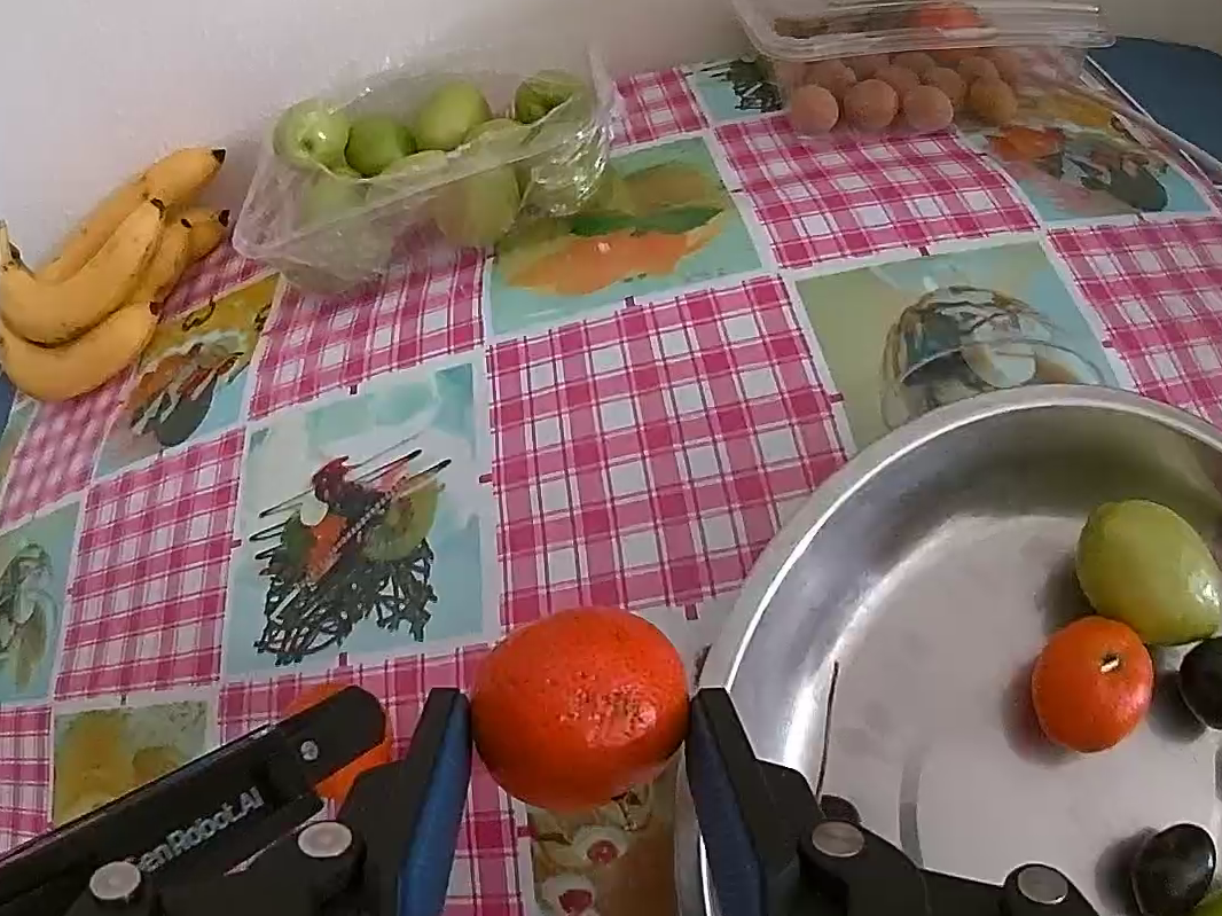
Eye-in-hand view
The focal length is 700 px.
Shifting the big green fruit near (1144, 564) which way, left or right in the camera view, would widen the horizontal gap between it and the tangerine near (584, 694)?
=> right
In the camera's view, which way would the tangerine near (584, 694) need to slide to line up with the big green fruit near (1144, 564): left or right?
=> right
